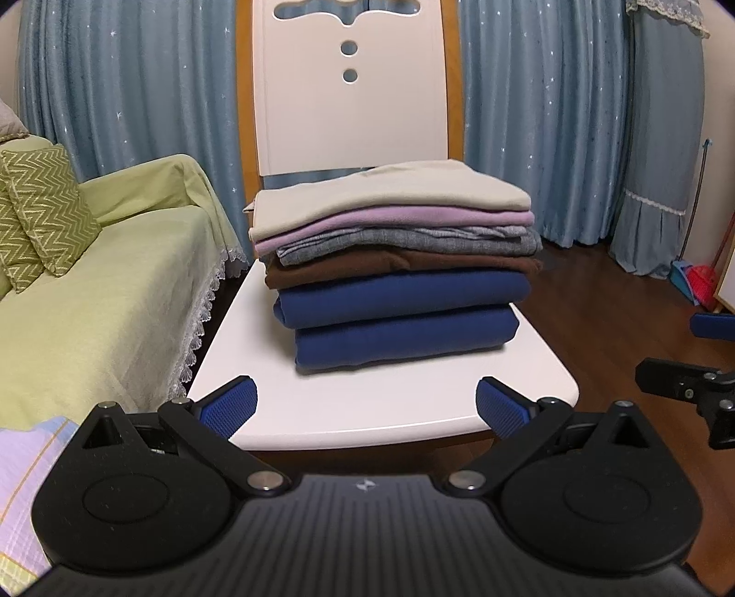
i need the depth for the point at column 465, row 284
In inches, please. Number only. 11.7
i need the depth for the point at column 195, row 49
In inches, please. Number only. 32.3
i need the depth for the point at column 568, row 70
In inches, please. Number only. 45.3
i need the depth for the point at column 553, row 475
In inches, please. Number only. 2.2
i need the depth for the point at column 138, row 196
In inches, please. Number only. 36.0
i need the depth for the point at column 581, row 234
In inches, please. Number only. 62.8
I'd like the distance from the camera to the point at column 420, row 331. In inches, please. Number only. 12.2
